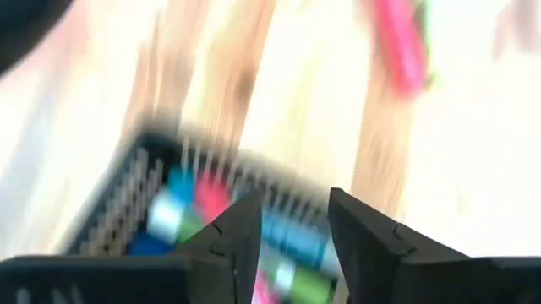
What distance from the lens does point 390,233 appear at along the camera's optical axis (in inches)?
2.72

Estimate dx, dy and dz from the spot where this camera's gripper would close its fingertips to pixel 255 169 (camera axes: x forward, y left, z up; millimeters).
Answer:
(81, 22, 9)

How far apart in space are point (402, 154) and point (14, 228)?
0.261 metres

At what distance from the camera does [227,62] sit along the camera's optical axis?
0.200 metres

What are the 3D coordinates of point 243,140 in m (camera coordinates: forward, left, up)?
(0.192, 0.020, 0.010)

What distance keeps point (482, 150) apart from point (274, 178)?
0.186 meters

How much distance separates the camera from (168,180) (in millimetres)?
177

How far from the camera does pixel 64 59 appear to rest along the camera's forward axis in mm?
177

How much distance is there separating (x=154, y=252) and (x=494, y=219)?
26.2 centimetres

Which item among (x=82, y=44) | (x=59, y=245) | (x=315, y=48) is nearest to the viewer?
(x=59, y=245)

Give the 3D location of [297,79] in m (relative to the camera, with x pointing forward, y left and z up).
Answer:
(0.210, -0.020, 0.057)

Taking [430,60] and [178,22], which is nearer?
[178,22]

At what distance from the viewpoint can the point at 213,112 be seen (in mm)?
191

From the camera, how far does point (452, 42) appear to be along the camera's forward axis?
0.820ft

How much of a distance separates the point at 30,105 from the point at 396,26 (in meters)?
0.269

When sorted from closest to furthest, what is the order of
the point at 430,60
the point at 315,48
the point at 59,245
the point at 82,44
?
1. the point at 59,245
2. the point at 82,44
3. the point at 315,48
4. the point at 430,60

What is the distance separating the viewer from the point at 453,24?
0.254m

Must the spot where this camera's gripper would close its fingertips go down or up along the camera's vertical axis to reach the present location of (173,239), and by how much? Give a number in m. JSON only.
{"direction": "down", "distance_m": 0.034}

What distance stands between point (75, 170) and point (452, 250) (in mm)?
193

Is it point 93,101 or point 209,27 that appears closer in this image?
point 93,101

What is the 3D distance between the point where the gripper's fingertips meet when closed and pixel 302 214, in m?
0.085

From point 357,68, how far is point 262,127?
96 mm

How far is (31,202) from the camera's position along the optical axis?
0.520 feet

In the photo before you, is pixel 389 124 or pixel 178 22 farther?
pixel 389 124

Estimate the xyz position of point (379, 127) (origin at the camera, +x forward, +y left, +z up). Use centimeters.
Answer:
(21.7, -8.6, 2.2)

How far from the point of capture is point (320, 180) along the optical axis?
199mm

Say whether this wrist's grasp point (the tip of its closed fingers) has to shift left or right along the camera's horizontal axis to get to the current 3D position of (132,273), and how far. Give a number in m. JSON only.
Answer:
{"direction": "left", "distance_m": 0.028}
